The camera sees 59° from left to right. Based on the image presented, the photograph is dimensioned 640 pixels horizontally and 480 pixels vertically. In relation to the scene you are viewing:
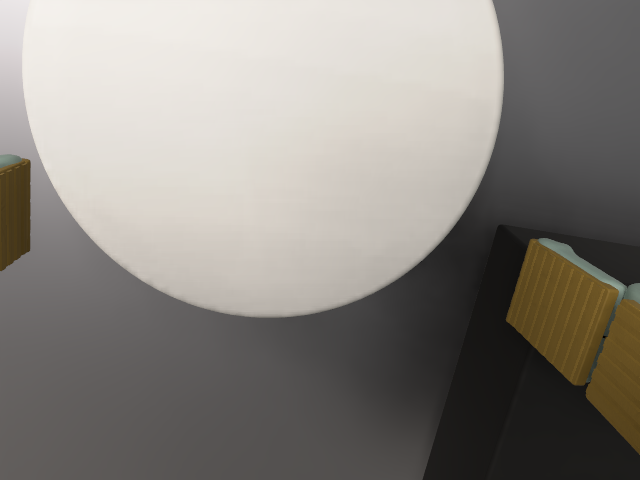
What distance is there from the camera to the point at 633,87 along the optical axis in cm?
28.0

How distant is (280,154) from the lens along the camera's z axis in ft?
0.198

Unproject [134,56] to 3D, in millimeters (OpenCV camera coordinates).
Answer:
(-18, -18, 56)

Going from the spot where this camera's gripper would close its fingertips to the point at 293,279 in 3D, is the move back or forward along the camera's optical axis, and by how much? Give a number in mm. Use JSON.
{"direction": "back", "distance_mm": 135}

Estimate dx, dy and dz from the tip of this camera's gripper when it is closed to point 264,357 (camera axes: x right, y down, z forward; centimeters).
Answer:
(-2.1, 6.5, 11.8)

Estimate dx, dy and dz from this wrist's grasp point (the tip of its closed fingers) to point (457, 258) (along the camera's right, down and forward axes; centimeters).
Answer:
(8.4, 0.9, 10.5)

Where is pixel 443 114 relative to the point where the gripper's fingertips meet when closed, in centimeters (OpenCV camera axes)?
(2.3, -1.4, -14.0)

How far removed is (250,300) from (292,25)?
3.0 cm

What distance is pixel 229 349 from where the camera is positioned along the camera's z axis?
12.42 inches

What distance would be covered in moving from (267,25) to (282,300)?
0.098 ft

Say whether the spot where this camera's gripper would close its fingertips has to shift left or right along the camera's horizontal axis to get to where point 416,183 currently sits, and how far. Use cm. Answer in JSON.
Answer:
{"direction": "right", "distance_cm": 2.0}

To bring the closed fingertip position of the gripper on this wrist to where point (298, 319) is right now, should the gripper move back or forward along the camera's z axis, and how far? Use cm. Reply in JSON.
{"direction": "forward", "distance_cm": 11.2}

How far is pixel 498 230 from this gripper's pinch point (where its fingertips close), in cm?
10.5

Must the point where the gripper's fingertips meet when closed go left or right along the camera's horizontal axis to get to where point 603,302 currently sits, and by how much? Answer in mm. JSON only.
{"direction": "right", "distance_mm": 90}

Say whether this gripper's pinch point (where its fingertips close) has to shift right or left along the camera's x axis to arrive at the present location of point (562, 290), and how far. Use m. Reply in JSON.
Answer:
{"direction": "right", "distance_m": 0.086}

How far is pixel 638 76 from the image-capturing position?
0.278 metres

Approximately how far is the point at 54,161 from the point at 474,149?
4.4 centimetres

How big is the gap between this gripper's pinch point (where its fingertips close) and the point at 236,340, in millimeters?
132

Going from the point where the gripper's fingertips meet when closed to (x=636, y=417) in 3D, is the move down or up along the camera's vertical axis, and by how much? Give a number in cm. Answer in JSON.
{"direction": "down", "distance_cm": 4.4}

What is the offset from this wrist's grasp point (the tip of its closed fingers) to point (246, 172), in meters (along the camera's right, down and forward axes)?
(0.002, -0.008, -0.139)
